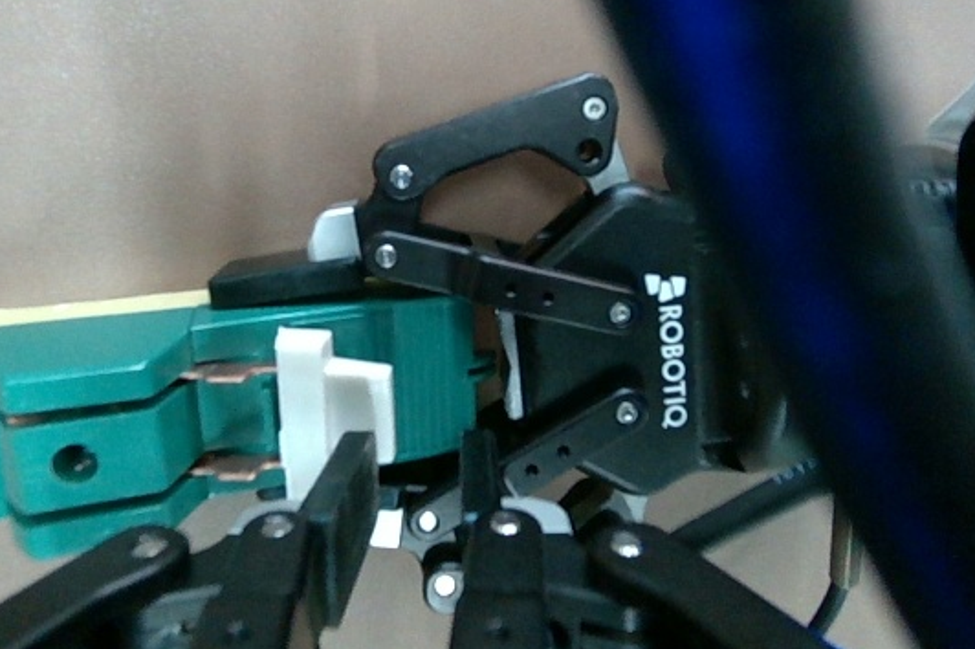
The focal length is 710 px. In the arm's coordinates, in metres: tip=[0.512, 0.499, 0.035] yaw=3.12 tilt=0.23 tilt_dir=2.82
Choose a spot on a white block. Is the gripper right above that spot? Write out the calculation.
White block: at (325, 409)
Spot straight below the gripper: (402, 447)
Offset right in the image ≈ -0.019 m
Offset up in the image ≈ 0.017 m
Image right, in the arm's axes = (cos(yaw), sin(yaw)) = (cos(3.12), sin(3.12)) = (-1.000, 0.022)
Image up, in the arm's axes = (-sin(yaw), cos(yaw)) = (-0.022, -1.000)
Move = offset right · image right + offset up · image up = -0.019 · (-1.000, 0.022) + 0.017 · (-0.022, -1.000) = (0.019, -0.017) m
Target = tip + move = (0.512, 0.499) + (0.019, -0.017) = (0.531, 0.482) m
Distance to move = √(0.019² + (-0.017)²) = 0.025 m
Lined up (within 0.02 m)? 0.025 ≥ 0.02, so no
